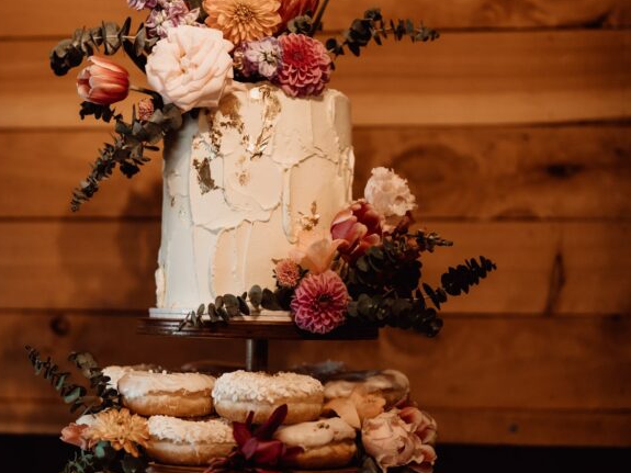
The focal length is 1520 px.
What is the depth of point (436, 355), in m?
1.925
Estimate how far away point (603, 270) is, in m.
1.904
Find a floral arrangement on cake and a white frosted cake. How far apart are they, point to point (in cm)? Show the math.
Floral arrangement on cake: at (203, 40), depth ≈ 151.3 cm
White frosted cake: at (248, 189), depth ≈ 152.6 cm
Offset across the image ≈ 15.4 cm
Depth offset = 152.6 − 151.3 = 1.3 cm
Straight-line distance = √(offset across the image² + depth offset²) = √(15.4² + 1.3²) = 15.5 cm
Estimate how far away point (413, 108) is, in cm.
192.7
